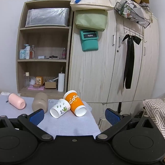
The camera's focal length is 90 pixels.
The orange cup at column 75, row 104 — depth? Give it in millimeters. 429
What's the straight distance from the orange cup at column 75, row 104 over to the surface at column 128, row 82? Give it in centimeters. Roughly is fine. 56
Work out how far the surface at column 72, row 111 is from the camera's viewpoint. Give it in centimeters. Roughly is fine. 46
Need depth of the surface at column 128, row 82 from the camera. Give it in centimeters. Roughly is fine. 76
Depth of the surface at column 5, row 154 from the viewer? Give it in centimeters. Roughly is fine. 3
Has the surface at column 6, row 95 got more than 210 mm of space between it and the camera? Yep.
